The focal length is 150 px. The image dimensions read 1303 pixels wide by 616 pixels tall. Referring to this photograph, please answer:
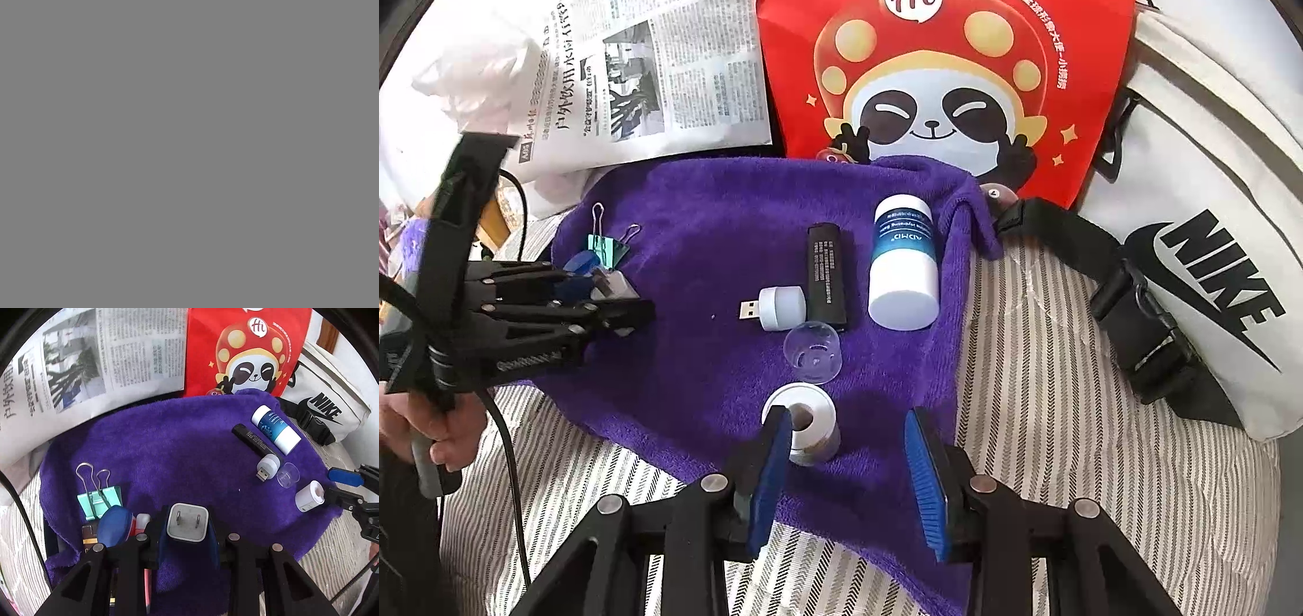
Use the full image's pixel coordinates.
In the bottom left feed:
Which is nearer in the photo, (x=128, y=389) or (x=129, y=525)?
(x=129, y=525)

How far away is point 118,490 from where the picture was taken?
0.404ft

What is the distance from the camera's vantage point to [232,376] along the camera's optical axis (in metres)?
0.17

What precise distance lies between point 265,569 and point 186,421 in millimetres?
175

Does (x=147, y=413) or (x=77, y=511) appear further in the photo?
(x=147, y=413)

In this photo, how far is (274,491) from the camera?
14.7cm

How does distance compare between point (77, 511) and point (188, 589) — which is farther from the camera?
point (77, 511)

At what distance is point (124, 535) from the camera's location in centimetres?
8.6

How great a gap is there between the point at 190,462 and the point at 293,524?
0.469 ft

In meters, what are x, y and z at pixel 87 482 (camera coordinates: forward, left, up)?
(0.134, 0.110, -0.011)

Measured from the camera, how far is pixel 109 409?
13.3 centimetres

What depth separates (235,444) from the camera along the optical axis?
17.6 centimetres

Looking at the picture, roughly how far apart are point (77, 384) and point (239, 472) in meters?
0.20

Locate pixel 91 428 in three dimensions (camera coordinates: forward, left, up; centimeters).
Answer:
(13.7, 11.0, 5.1)

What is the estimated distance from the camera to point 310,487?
11.8 centimetres

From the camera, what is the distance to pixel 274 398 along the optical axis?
0.616 feet

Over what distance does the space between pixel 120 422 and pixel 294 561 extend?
0.20 metres
